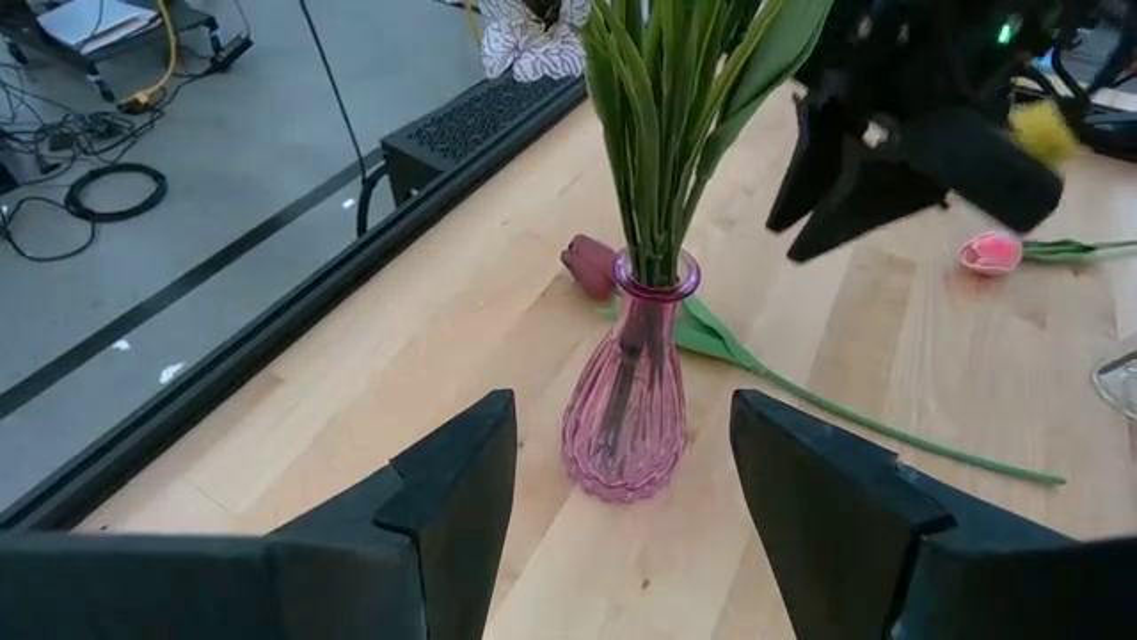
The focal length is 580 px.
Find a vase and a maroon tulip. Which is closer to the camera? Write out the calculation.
Vase: pixel (626, 415), depth ≈ 28.3 cm
Maroon tulip: pixel (590, 256), depth ≈ 41.3 cm
Compare the depths: 28.3 < 41.3
Answer: vase
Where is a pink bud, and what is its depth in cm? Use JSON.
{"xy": [992, 249], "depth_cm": 44.0}
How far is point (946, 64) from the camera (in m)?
0.256
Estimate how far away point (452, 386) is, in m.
0.370
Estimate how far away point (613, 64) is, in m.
0.167
